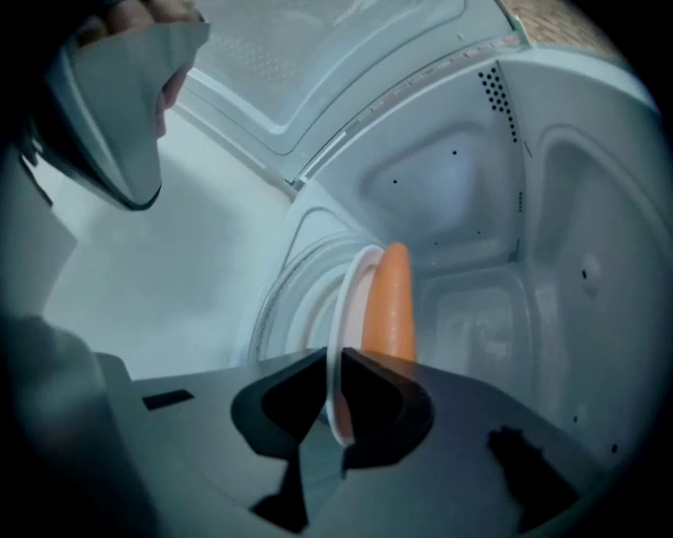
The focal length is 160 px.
What's the distance from my viewpoint to the spot at pixel (409, 328)?
A: 4 in B: 2 in C: 8 in
=> A
Work out how far the tapered carrot at (388, 306) is from the camera's viewpoint.
A: 5 in B: 2 in
=> A
Estimate the distance between the camera and the spot at pixel (388, 350).
A: 3 in B: 4 in C: 6 in
=> B
If I'm looking through this camera, how far away is the spot at pixel (391, 167)?
A: 3 in B: 19 in C: 5 in D: 10 in
=> C
Checking: how far is the spot at pixel (290, 170) from my camera right now?
A: 6 in B: 3 in
=> A
How far does the camera sit from the spot at pixel (459, 180)?
A: 3 in B: 7 in C: 2 in D: 5 in
=> D
How much distance lies between the tapered carrot at (388, 306) and the spot at pixel (205, 162), point to point?
A: 8 in B: 20 in C: 13 in D: 31 in
=> A
